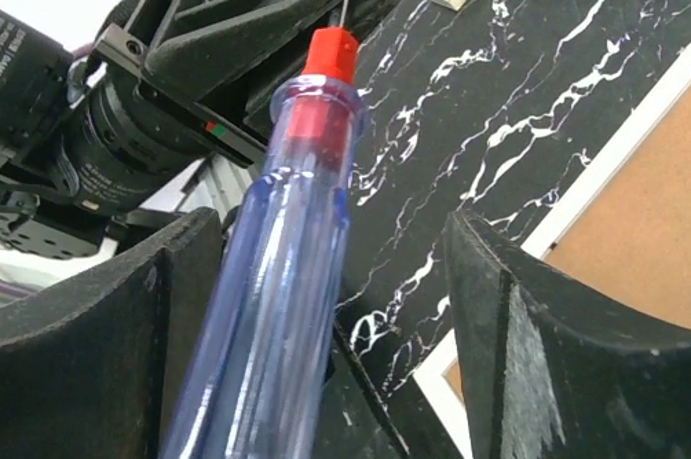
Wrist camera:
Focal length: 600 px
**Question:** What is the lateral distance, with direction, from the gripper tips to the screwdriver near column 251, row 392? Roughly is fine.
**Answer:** Estimate: 0.01 m to the left.

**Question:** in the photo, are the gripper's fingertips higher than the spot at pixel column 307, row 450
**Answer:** Yes.

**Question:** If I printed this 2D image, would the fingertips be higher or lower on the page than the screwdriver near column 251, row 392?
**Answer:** In the 2D image, the fingertips appear higher than the screwdriver near column 251, row 392.

